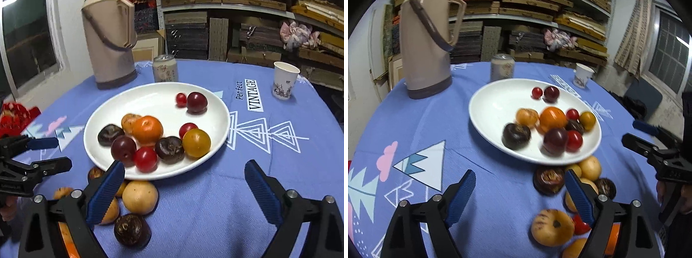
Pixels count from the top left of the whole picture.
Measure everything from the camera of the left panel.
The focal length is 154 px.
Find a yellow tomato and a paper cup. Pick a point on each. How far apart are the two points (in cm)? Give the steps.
Yellow tomato: at (196, 142), depth ≈ 19.0 cm
Paper cup: at (284, 84), depth ≈ 31.0 cm
Difference across the image ≈ 25.6 cm
Depth difference = 31.0 - 19.0 = 12.0 cm
Distance = sqrt(difference across the image^2 + depth difference^2) = sqrt(25.6^2 + 12.0^2) = 28.3 cm
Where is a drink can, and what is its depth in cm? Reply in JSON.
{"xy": [164, 68], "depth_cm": 35.6}
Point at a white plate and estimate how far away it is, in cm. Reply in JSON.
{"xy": [110, 117], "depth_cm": 29.7}
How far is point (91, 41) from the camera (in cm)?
36.9
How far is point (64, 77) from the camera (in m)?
1.062
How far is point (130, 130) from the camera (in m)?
0.246
